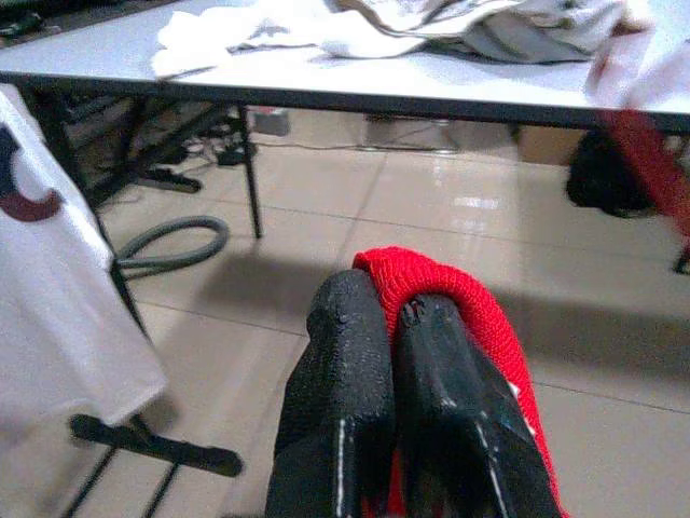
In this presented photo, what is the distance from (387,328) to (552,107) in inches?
17.08

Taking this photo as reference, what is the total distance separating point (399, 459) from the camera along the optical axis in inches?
2.54

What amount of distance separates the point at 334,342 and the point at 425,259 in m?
0.03

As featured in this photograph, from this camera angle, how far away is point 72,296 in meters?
0.53

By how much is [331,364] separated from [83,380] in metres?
0.63

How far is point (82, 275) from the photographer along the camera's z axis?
1.711ft

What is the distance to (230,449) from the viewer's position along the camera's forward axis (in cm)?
95.2

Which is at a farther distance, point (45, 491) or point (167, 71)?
point (45, 491)

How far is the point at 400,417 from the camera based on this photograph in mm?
65

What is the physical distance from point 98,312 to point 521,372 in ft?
1.93

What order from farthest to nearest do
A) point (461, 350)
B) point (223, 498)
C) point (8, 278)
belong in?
point (223, 498), point (8, 278), point (461, 350)

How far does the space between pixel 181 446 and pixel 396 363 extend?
1004 millimetres

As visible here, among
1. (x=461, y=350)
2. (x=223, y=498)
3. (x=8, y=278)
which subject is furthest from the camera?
(x=223, y=498)

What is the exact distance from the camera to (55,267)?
0.50m

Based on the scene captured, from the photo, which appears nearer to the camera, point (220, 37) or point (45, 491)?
point (220, 37)

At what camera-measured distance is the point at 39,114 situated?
57.0cm

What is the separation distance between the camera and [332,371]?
0.207ft

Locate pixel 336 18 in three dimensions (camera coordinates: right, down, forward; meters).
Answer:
(-0.016, -0.312, 0.569)

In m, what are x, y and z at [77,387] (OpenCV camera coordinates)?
(-0.365, 0.173, 0.585)

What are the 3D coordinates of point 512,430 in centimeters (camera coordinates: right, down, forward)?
(2.2, 2.3, 6.0)

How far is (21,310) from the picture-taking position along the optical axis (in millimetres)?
507

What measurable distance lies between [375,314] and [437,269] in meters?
0.02

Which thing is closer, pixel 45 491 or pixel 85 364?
pixel 85 364
